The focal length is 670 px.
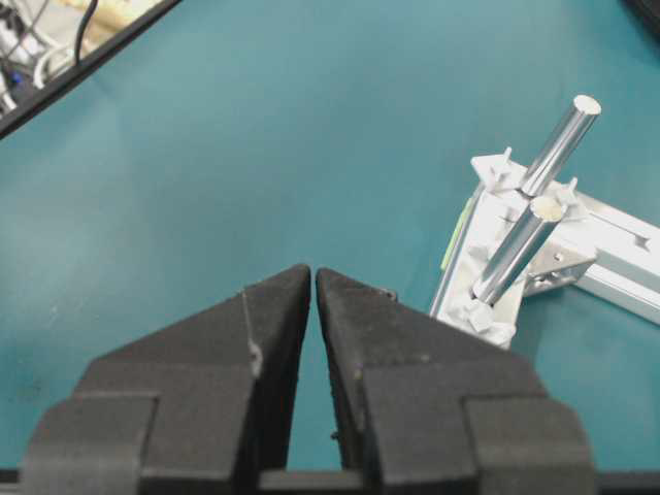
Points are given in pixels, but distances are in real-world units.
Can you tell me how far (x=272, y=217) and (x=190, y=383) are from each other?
0.727ft

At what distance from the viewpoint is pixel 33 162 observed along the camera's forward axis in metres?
0.30

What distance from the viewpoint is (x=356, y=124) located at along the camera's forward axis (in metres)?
0.35

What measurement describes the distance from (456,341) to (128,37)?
32.7cm

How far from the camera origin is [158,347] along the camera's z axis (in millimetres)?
88

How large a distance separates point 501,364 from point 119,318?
0.660 ft

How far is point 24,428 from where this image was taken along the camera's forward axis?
22.5 centimetres

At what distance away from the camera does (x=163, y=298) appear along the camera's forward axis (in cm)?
26.5

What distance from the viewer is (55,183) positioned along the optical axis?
0.29 m

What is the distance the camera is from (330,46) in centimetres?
39.5

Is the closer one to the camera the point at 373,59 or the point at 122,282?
the point at 122,282

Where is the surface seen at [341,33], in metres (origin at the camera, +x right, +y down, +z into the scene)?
(0.010, -0.136, 0.406)

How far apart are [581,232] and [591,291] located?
0.107 feet

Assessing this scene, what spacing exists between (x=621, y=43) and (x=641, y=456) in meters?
0.32

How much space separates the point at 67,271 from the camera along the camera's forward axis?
26.6 cm

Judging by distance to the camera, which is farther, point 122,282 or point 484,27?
point 484,27

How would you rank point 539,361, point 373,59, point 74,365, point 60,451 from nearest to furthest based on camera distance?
1. point 60,451
2. point 74,365
3. point 539,361
4. point 373,59

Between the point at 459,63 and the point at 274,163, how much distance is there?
0.517 ft

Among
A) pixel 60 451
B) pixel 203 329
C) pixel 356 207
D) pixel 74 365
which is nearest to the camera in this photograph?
pixel 60 451

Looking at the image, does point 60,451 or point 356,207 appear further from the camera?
point 356,207

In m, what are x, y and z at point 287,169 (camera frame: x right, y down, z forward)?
(-0.018, -0.042, 0.318)

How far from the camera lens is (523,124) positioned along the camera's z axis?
0.38 metres

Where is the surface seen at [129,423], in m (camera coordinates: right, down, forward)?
(-0.021, 0.018, 0.072)
